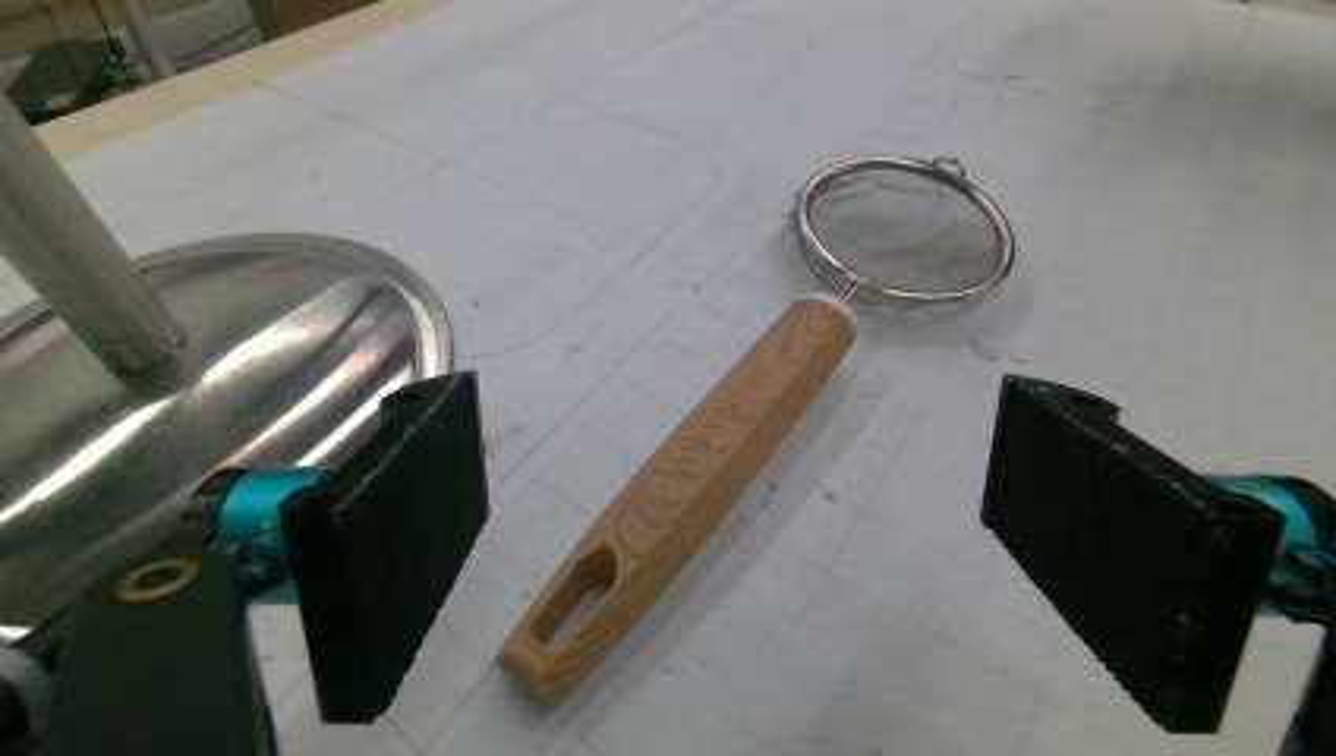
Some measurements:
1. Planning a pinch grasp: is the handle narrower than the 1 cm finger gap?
no
